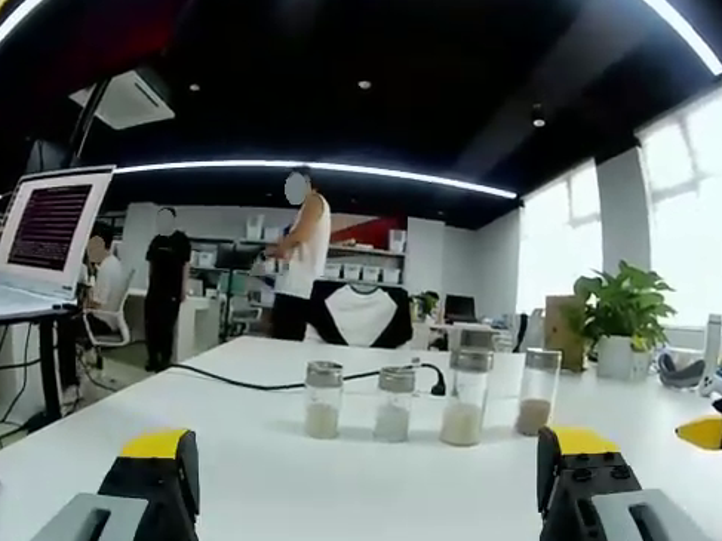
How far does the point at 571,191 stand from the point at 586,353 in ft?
9.643

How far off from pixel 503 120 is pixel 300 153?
234.6 centimetres

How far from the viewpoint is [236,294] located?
3.792 m

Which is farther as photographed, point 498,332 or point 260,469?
point 498,332

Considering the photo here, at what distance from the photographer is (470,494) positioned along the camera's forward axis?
0.708 feet

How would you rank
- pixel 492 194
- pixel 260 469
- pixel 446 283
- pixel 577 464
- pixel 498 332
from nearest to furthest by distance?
pixel 577 464 < pixel 260 469 < pixel 498 332 < pixel 492 194 < pixel 446 283

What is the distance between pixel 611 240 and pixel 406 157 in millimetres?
2434

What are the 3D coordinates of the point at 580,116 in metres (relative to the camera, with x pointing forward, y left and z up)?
(2.027, -1.920, 1.430)

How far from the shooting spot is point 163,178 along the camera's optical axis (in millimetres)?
4354

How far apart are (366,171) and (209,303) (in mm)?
2569

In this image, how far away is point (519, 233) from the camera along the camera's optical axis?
3982 millimetres

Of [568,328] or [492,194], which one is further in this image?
[492,194]

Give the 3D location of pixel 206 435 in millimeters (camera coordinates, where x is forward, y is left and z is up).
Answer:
(288, 178, -182)

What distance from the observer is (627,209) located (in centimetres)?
200.6

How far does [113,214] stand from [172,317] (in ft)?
13.244

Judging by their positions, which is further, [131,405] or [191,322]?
[191,322]

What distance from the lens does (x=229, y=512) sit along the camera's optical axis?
16.6cm

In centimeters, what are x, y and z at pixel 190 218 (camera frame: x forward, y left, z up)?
(498.8, 306.1, 98.2)

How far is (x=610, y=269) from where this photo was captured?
2229 millimetres

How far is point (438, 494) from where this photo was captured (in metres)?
0.220

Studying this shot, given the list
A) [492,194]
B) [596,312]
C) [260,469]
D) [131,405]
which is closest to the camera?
[260,469]

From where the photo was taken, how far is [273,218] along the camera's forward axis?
5.237 meters

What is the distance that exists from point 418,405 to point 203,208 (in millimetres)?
5587
